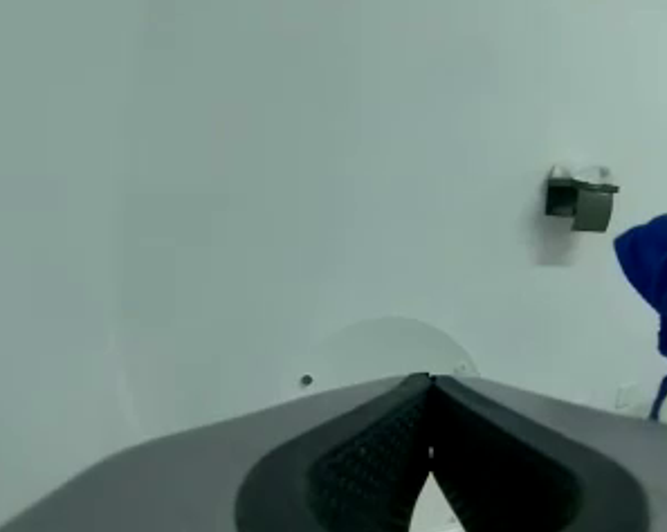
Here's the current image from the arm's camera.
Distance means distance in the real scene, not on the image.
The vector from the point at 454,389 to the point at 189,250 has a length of 75.3 cm.
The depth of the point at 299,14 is 66.4 cm.
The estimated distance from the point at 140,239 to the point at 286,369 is 43.7 cm.
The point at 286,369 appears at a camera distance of 82.0 cm.
